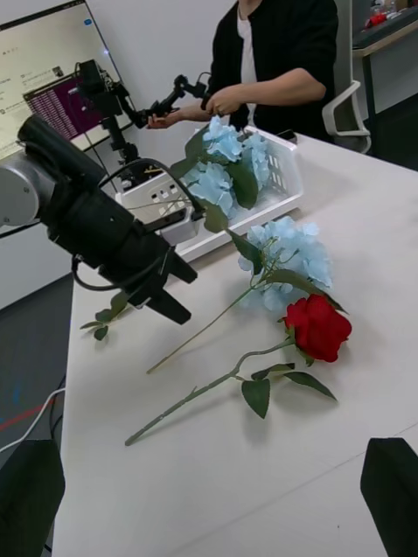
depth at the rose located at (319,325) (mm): 374
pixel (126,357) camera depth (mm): 558
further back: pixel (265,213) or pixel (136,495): pixel (265,213)
